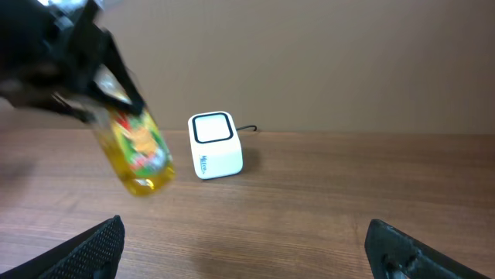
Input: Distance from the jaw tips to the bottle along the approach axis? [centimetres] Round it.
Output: 13
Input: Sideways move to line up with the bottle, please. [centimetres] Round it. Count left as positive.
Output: 11
